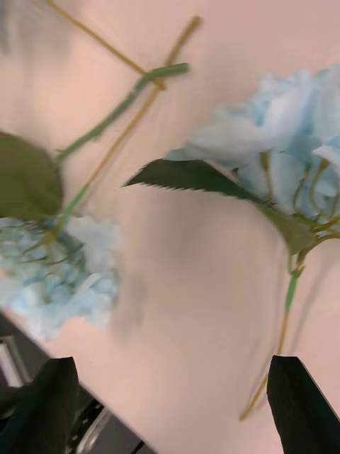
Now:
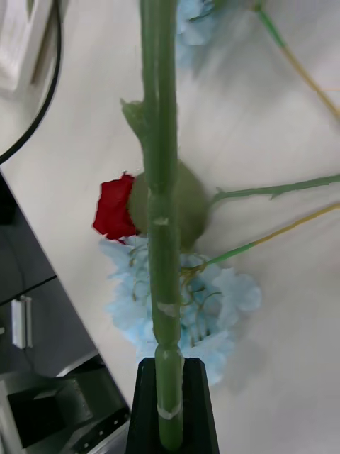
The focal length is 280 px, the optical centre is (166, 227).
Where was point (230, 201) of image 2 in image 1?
[71, 157]
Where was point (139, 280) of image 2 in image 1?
[6, 256]
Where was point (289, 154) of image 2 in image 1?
[93, 95]
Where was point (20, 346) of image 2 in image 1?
[20, 384]
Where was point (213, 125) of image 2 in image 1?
[35, 93]
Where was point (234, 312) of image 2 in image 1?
[110, 254]
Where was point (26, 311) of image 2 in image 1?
[13, 349]
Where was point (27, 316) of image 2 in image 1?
[15, 353]
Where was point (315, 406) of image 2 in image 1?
[187, 304]
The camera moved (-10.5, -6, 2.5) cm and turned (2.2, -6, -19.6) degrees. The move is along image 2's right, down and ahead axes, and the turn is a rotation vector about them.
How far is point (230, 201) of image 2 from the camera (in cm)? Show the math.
Match in image 1: (71, 157)
Lens distortion: small
With the camera's turn undone = (71, 157) rotated by (-2.2, 6, 19.6) degrees = (129, 148)
Disparity in x = 129 - 230 = -101 px
Pixels from centre = 129 - 166 = -37 px
Depth = (focal length * move right - pixels from centre * move ahead) / disparity = (280 * (-10.5) - (-37) * 2.5) / (-101) = (-2940 - (-92.5)) / (-101) = -2847.5 / (-101) = 28.2 cm
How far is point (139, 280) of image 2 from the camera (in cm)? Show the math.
Match in image 1: (6, 256)
Lens distortion: small
With the camera's turn undone = (6, 256) rotated by (-2.2, 6, 19.6) degrees = (40, 217)
Disparity in x = 40 - 139 = -99 px
Pixels from centre = 40 - 166 = -126 px
Depth = (focal length * move right - pixels from centre * move ahead) / disparity = (280 * (-10.5) - (-126) * 2.5) / (-99) = (-2940 - (-315)) / (-99) = -2625 / (-99) = 26.5 cm
